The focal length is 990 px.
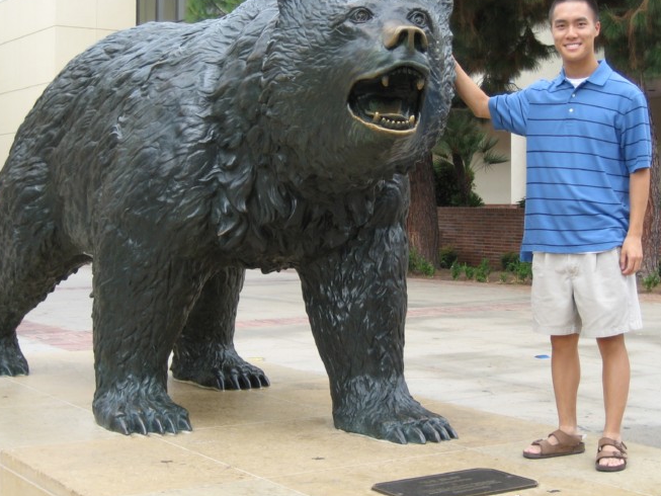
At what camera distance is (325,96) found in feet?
10.7

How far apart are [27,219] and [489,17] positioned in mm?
11377

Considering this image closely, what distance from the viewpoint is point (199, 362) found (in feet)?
16.9

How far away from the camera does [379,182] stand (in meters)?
3.82

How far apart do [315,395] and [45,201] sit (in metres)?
1.61

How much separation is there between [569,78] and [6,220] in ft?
9.11

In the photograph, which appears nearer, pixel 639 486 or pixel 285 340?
pixel 639 486

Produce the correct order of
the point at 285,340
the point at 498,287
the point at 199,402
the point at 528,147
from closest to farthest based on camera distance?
the point at 528,147 < the point at 199,402 < the point at 285,340 < the point at 498,287

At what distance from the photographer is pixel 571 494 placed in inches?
122

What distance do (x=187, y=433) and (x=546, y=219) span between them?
1635 mm

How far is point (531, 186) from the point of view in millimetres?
3605

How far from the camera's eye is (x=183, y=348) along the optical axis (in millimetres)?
5218

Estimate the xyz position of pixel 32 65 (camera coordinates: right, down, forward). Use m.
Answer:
(-9.58, -5.88, 31.80)

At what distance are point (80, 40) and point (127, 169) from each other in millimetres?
28727

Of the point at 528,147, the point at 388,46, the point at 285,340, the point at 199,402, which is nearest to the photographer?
the point at 388,46

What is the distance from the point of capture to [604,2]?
46.2ft

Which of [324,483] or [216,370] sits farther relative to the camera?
[216,370]

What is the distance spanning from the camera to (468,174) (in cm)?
1985

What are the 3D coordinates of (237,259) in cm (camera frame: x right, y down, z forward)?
(-37, 5, 396)

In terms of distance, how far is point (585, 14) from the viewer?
3416 millimetres

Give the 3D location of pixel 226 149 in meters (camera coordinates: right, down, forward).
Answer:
(-0.39, -0.37, 3.73)

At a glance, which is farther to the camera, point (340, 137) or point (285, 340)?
point (285, 340)

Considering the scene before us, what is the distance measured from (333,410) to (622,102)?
170 centimetres
